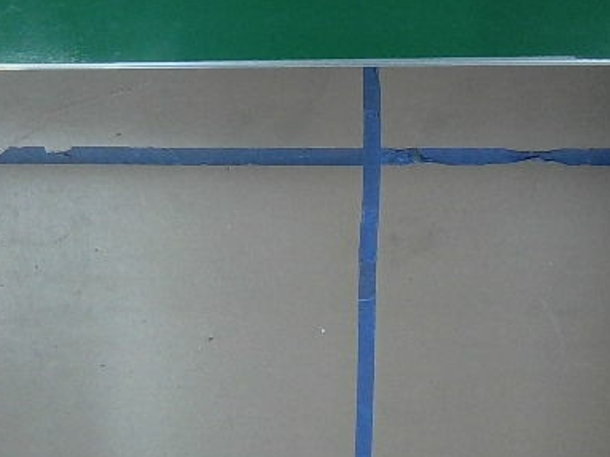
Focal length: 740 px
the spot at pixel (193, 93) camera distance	16.6 inches
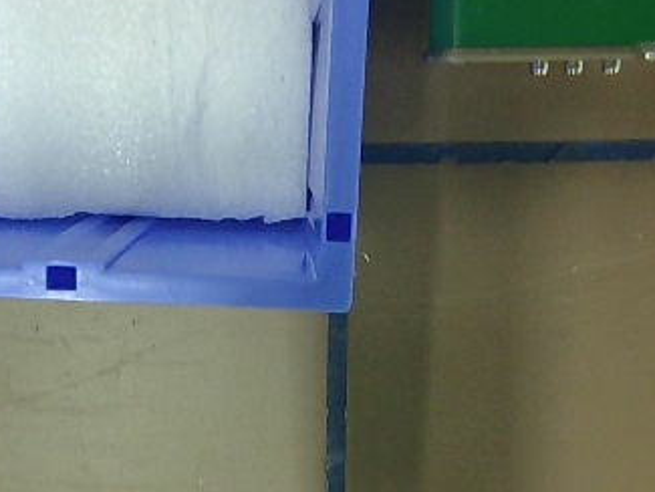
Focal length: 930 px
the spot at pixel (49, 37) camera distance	16.0 inches
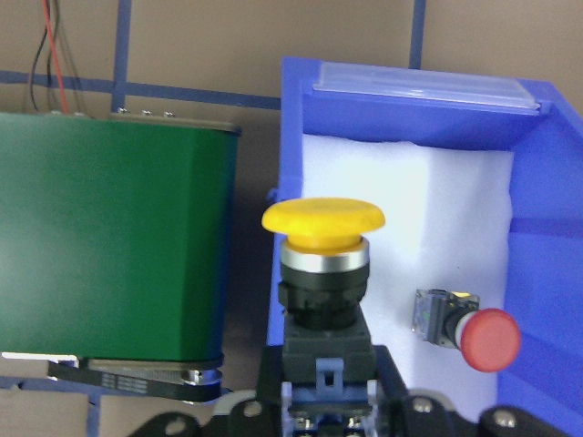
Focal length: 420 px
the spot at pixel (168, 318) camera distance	10.4 inches
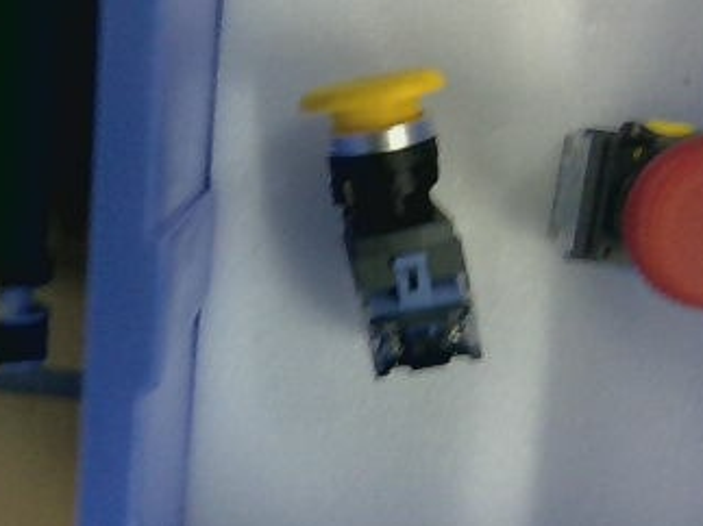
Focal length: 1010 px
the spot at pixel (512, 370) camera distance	12.2 inches
